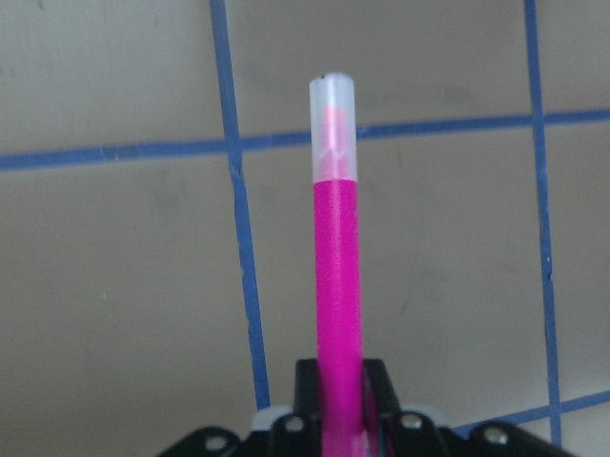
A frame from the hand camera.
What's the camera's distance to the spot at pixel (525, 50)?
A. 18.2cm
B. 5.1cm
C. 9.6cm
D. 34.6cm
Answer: D. 34.6cm
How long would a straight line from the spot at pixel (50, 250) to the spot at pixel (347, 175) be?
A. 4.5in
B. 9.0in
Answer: B. 9.0in
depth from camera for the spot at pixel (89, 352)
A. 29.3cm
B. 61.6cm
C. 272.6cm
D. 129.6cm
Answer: A. 29.3cm
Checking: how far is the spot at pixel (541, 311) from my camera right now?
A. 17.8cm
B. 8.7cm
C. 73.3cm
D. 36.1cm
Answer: D. 36.1cm
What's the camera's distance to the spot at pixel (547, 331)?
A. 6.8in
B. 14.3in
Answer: B. 14.3in
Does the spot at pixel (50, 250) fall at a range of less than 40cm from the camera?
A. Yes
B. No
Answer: A. Yes
